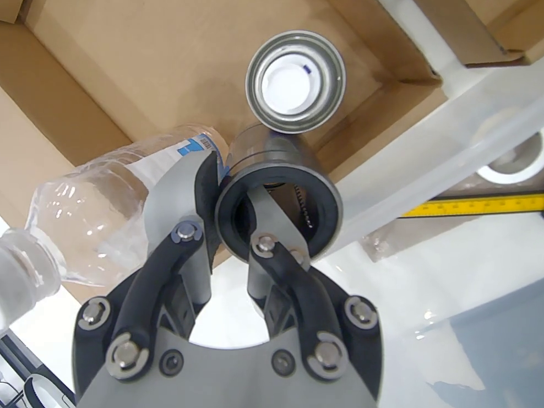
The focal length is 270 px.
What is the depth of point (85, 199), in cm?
11.4
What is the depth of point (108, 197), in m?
0.12
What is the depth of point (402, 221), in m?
0.21
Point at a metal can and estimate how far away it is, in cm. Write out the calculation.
Location: (295, 76)
Edges: (295, 31), (295, 133)
Apparent size = 133 − 31 = 102 px
Real size ≈ 4.0 cm
Distance from the camera = focal length × real size / apparent size = 270 × 4.0 / 102 = 10.6 cm
